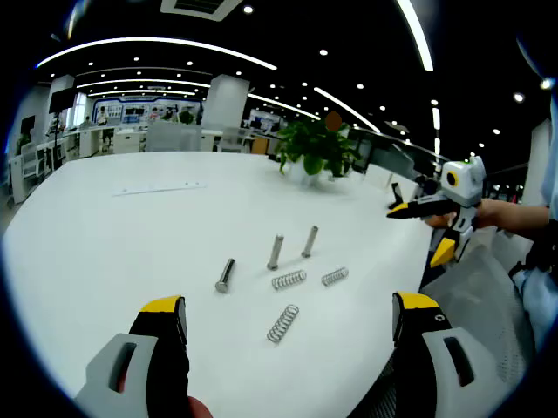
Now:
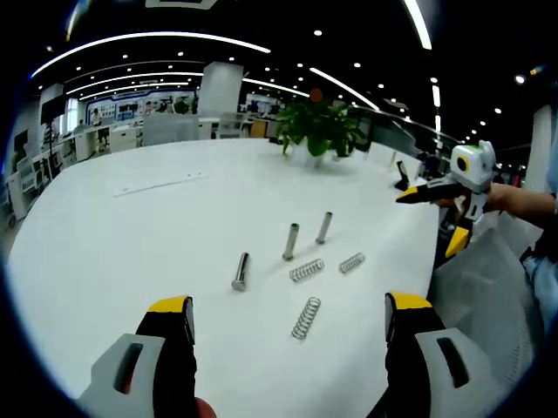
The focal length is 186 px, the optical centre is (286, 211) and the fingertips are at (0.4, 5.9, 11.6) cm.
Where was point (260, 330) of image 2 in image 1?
[237, 330]
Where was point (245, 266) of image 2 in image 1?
[230, 270]
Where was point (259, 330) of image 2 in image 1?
[236, 330]
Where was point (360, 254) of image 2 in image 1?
[344, 269]
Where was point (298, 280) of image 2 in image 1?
[279, 288]
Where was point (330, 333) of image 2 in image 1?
[305, 340]
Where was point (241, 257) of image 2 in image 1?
[227, 262]
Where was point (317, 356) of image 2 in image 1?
[291, 361]
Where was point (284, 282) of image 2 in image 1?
[266, 289]
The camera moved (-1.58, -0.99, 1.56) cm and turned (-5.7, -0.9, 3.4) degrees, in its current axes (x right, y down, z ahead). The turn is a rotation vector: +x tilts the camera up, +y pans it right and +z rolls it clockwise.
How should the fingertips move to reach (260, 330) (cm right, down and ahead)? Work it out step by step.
Same point in image 1: (237, 330)
Lens distortion: too large to triangulate
Estimated depth ≈ 16.5 cm
Right of the camera ≈ -2.8 cm
Down from the camera ≈ 12.5 cm
From the fingertips = (right, down, depth) - fingertips = (-2.8, 12.5, 16.5) - (0.4, 5.9, 11.6) = (-3.2, 6.6, 4.9) cm
Between the fingers? no
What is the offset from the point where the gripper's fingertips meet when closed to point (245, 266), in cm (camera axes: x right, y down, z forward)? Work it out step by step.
Same point in image 1: (230, 270)
Lens distortion: too large to triangulate
Estimated depth ≈ 23.6 cm
Right of the camera ≈ -5.5 cm
Down from the camera ≈ 7.3 cm
From the fingertips = (right, down, depth) - fingertips = (-5.5, 7.3, 23.6) - (0.4, 5.9, 11.6) = (-5.9, 1.4, 12.0) cm
Between the fingers? no
